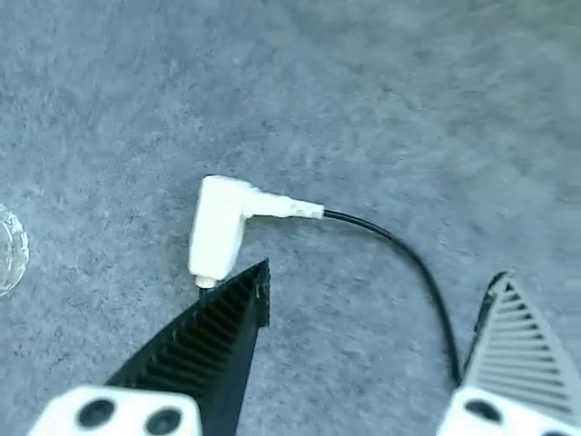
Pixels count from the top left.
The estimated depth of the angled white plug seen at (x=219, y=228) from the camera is 7.7 inches.
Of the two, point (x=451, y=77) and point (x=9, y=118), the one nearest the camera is point (x=451, y=77).
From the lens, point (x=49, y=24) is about 8.9 inches away.
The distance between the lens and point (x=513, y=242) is 7.8 inches.
